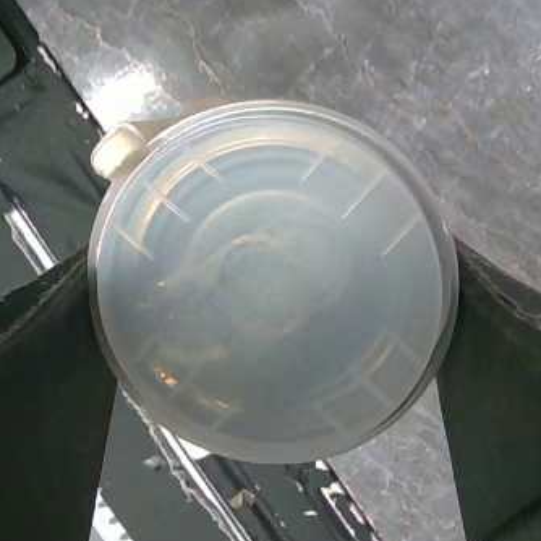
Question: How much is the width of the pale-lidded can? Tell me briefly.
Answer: The pale-lidded can: about 2.6 inches.

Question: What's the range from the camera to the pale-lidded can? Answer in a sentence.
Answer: It's roughly 4.5 inches from the lens.

